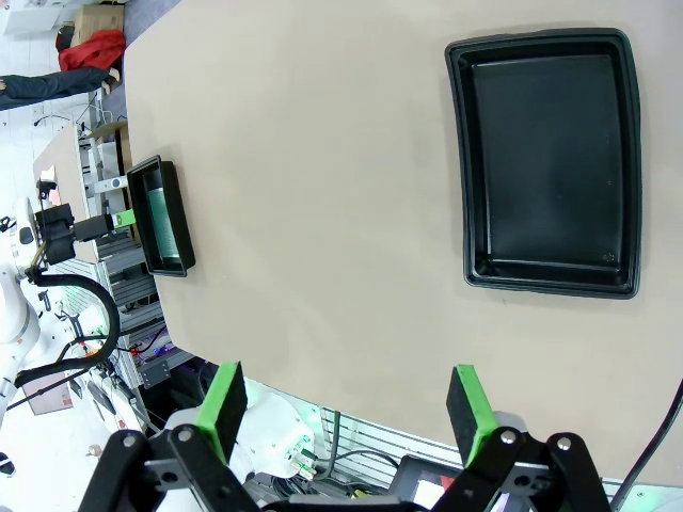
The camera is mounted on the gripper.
- Which has the larger depth value, pixel (538, 314) or pixel (163, 25)?
= pixel (163, 25)
- If you measured straight from pixel (538, 314) to pixel (287, 161) with a ruler, what would you get? Measure in inches.
= 11.7
- Tell me how far into the scene pixel (424, 362) sits, measured from the camera. Measure in inches.
= 14.9
- What depth does the camera see pixel (294, 142) at? Measure in inches.
= 15.5
